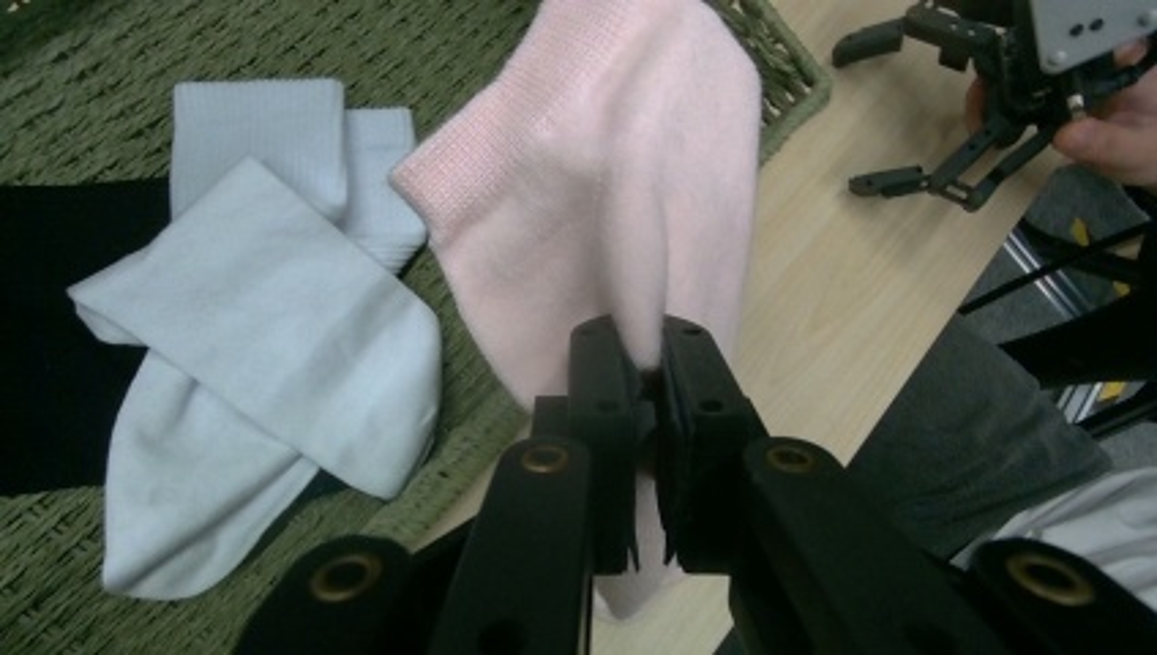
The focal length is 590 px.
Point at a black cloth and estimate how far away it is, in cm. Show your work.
Location: (75, 227)
Edges: (84, 186), (84, 484)
Apparent span = 484 − 186 = 298 px
Real span ≈ 12.1 cm
Distance from the camera = focal length × real span / apparent span = 590 × 12.1 / 298 = 24.0 cm
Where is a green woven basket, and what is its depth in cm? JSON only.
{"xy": [99, 55], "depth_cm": 25.4}
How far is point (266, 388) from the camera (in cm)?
23.6
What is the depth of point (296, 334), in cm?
24.2
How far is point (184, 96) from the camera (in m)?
0.25
